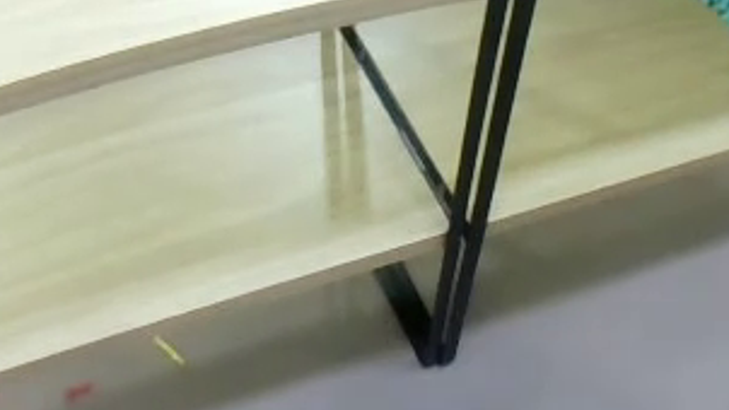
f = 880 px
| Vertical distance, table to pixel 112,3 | 33.9 centimeters |
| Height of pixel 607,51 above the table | 15.9 centimeters |
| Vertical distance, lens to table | 55.6 centimeters |
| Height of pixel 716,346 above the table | 0.0 centimeters |
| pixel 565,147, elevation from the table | 16.0 centimeters |
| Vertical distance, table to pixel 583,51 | 15.8 centimeters |
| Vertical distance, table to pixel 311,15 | 33.5 centimeters |
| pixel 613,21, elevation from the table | 15.9 centimeters |
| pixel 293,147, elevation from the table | 15.6 centimeters |
